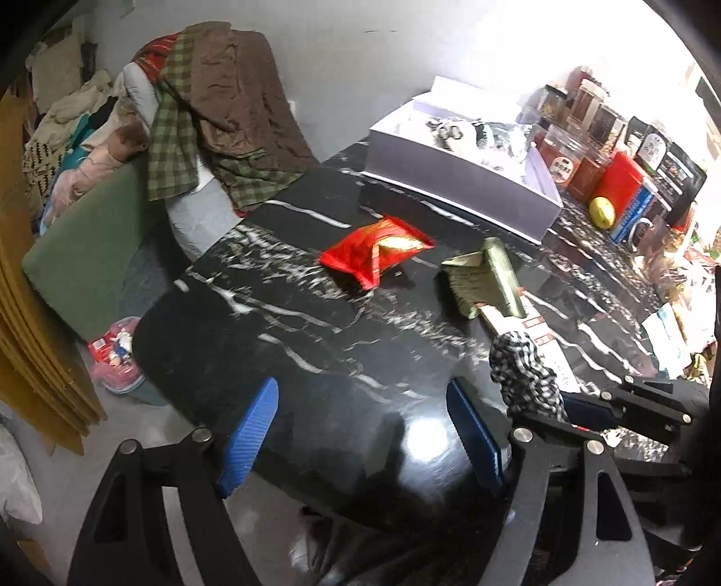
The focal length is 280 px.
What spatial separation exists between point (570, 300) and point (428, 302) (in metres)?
0.17

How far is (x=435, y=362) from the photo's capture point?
6.86 inches

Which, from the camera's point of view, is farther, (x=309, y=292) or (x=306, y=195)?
(x=306, y=195)

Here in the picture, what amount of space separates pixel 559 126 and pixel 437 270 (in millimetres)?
534

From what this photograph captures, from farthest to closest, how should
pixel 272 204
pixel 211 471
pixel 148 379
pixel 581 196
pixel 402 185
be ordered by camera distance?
pixel 581 196, pixel 402 185, pixel 272 204, pixel 148 379, pixel 211 471

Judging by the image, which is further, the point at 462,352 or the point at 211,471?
the point at 462,352

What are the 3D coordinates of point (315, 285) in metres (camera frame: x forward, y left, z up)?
(0.197, 0.032, 0.014)

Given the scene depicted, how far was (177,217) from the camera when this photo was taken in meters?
0.55

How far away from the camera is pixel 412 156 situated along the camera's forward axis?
0.840 ft

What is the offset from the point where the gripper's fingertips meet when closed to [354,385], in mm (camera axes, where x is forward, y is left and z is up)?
(29, 3, -13)

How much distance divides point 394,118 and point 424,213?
0.16 metres

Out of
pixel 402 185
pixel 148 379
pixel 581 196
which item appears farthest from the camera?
pixel 581 196

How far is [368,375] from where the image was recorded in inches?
6.45

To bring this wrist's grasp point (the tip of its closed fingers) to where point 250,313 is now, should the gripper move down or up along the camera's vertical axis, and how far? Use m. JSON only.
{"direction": "up", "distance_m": 0.029}

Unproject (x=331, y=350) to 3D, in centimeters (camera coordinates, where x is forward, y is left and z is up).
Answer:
(17.0, 1.7, -2.8)

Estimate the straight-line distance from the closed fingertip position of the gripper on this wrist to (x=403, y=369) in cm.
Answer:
4.8

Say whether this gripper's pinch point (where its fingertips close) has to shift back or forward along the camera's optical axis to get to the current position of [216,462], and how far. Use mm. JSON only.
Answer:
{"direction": "back", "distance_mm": 66}

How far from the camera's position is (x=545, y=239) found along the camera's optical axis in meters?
0.28

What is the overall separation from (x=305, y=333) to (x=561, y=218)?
1.339 feet

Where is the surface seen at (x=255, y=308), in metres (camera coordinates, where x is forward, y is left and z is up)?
(0.180, 0.071, -0.002)

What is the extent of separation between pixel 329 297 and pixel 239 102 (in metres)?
0.70

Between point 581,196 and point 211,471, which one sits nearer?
point 211,471

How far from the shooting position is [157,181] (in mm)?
444

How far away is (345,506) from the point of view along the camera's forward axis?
0.12 metres

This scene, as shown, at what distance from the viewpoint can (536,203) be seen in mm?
235

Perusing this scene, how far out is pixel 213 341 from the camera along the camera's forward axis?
162mm

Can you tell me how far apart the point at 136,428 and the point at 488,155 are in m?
1.24
